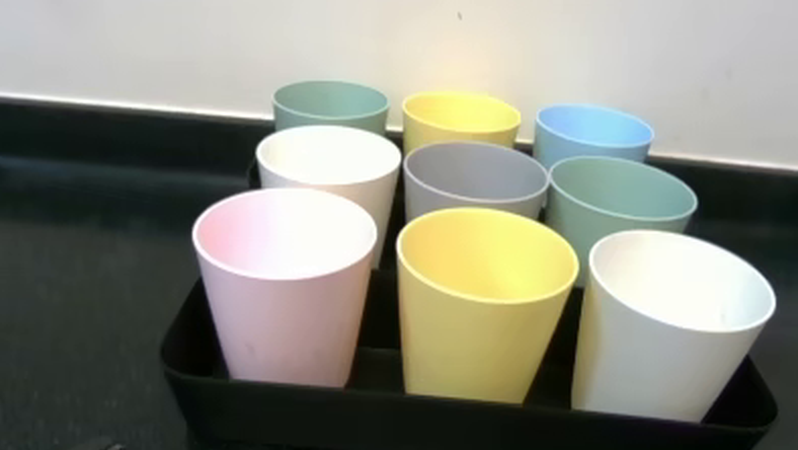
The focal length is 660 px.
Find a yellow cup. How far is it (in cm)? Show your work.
Location: (485, 260)
Edges: (473, 399), (491, 209)
Span in the image = √((491 − 473)² + (399 − 209)²) = 191 px
Physical span ≈ 9.0 cm
Distance = focal length × physical span / span in the image = 660 × 9.0 / 191 = 31.1 cm
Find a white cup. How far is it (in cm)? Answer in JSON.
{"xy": [636, 337], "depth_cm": 25.7}
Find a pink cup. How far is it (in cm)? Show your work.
Location: (286, 240)
Edges: (273, 382), (287, 190)
Span in the image = √((287 − 273)² + (382 − 190)²) = 193 px
Physical span ≈ 9.0 cm
Distance = focal length × physical span / span in the image = 660 × 9.0 / 193 = 30.8 cm
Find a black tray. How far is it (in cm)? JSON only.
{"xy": [367, 420], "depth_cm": 27.6}
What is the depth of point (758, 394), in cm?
29.0
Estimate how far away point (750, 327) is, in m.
0.242
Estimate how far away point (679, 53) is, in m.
0.451
